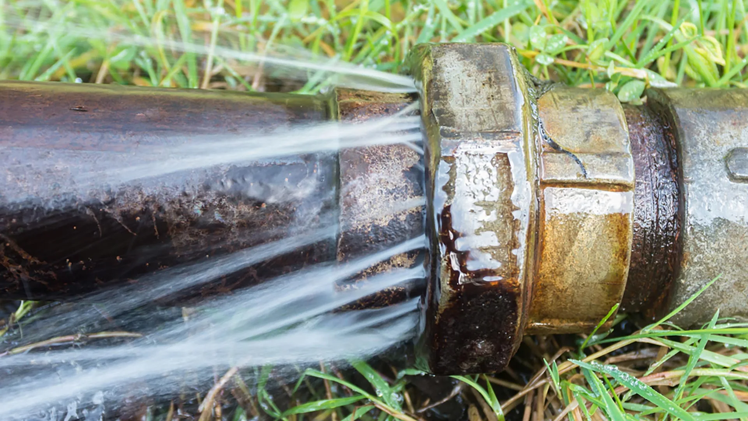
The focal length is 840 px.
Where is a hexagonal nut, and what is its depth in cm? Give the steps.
Position in the image: (477, 205)
Endpoints: (477, 46), (477, 372)
Size in pixels = 372 − 46 = 326 px
Physical size ≈ 7.5 cm
Distance = focal length × physical size ÷ size in pixels = 840 × 7.5 ÷ 326 = 19.3 cm
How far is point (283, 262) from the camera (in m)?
0.204
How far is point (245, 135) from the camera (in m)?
0.200
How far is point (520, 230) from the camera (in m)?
0.189
